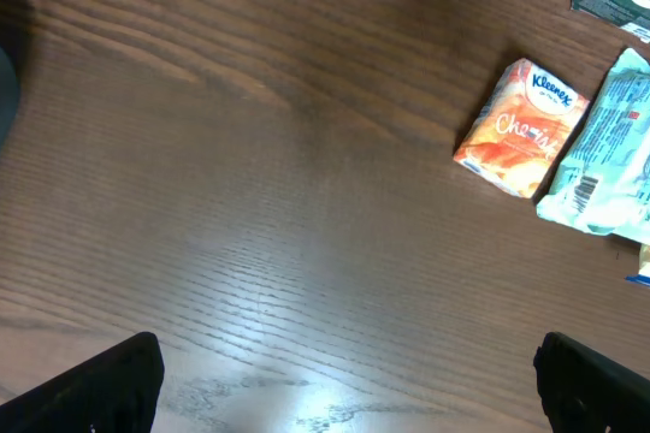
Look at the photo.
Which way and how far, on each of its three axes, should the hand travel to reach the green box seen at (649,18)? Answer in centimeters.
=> Estimate: 19.6 cm right, 7.8 cm up and 21.0 cm forward.
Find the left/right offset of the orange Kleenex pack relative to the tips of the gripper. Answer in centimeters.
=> Approximately 11.6 cm right.
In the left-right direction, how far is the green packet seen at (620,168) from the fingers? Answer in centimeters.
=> 17.1 cm right, roughly.
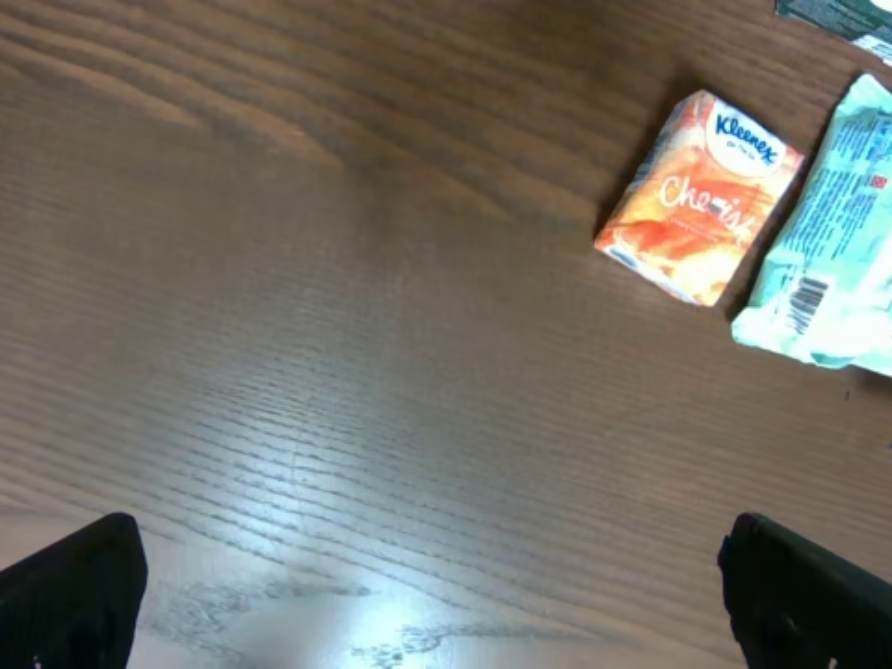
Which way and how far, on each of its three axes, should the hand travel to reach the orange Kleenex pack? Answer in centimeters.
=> Estimate: 11.6 cm right, 2.7 cm up and 17.4 cm forward.
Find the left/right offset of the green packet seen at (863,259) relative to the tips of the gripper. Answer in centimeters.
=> Approximately 17.4 cm right.
